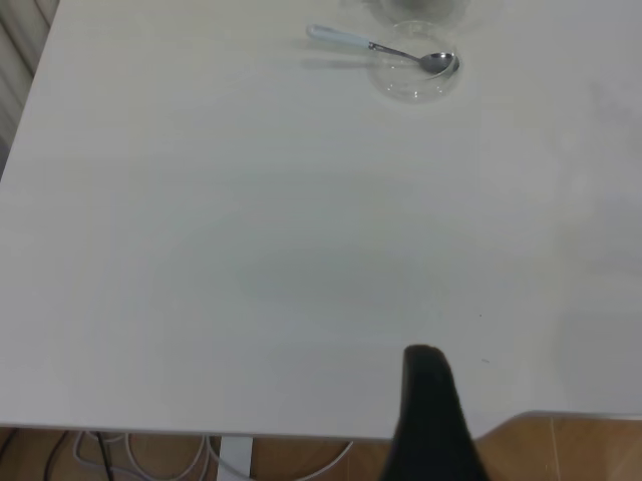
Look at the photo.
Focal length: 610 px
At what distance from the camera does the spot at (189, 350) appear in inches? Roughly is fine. 19
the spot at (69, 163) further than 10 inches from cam Yes
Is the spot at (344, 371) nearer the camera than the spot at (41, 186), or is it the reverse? spot at (344, 371)
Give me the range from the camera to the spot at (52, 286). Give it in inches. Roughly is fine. 20
